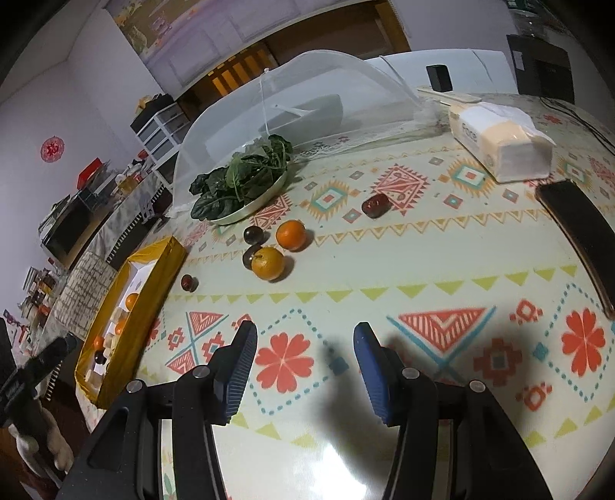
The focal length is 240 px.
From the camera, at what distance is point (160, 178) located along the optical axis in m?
1.45

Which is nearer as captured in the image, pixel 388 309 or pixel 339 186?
pixel 388 309

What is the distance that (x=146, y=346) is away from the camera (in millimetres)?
273

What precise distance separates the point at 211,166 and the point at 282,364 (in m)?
0.57

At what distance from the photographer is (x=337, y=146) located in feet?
1.20

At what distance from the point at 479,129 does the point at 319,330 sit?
0.884 feet

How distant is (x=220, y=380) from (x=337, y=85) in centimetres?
46.0

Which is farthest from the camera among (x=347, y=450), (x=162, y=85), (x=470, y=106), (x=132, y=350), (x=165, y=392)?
(x=162, y=85)

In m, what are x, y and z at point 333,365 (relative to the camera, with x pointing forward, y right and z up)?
(0.157, 0.021, -0.071)

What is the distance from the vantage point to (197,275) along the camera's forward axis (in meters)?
0.32

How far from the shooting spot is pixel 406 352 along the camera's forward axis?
139 mm

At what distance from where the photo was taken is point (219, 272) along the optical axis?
29.7cm

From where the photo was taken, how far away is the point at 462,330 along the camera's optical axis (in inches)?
5.03

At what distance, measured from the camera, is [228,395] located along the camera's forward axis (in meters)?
0.07

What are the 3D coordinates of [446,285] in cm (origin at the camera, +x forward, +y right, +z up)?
(15.4, 10.7, -1.4)

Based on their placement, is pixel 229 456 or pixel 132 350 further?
pixel 132 350

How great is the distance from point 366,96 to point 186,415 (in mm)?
437

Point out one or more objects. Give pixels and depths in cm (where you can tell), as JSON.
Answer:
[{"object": "red fruit", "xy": [375, 205], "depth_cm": 22.3}, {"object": "tissue pack", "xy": [499, 142]}, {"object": "white mesh food cover", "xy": [307, 89]}, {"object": "box", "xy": [153, 292], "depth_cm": 30.7}]
